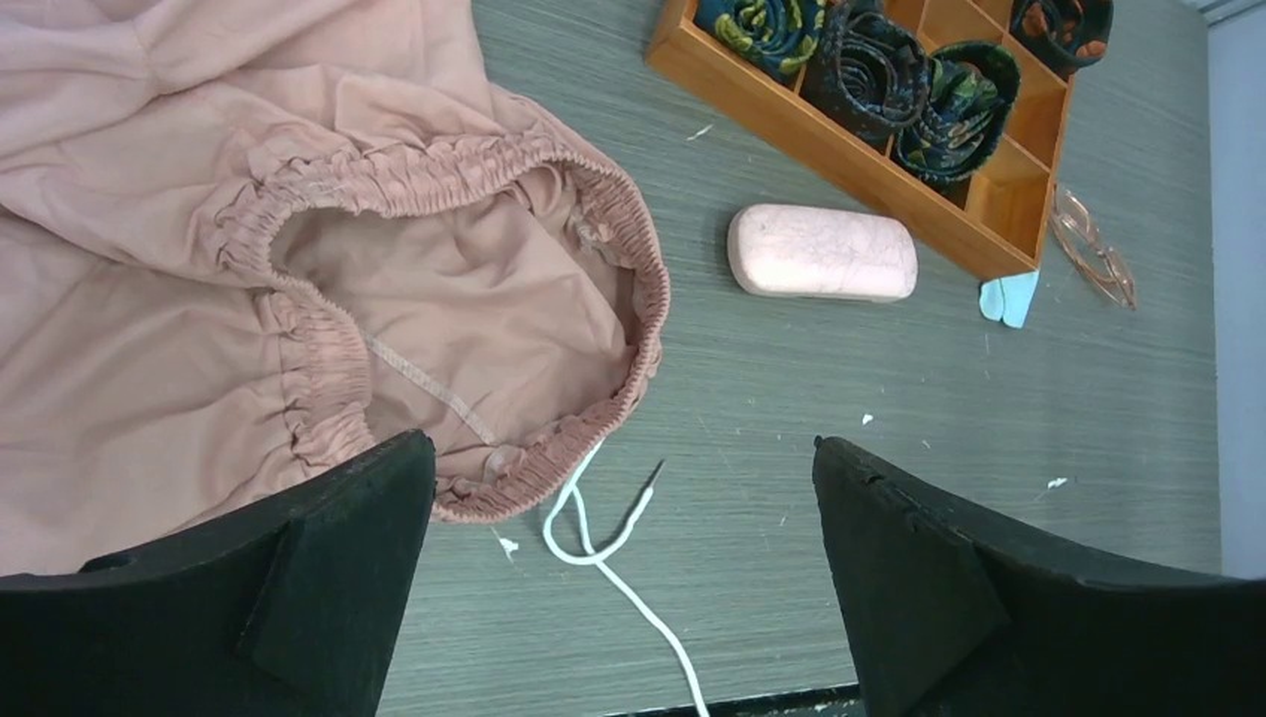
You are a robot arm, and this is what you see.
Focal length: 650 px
Width across the pink case at pixel (823, 251), please. In centimetres, please. Digits only. 6.0
What's the as-the-crow-flies distance from the pink garment at pixel (151, 224) to the pink case at pixel (823, 251) (centimetres)? Digits only. 36.5
Give me the range from the camera to the pink case at pixel (823, 251). In centimetres, please. Digits only. 42.6
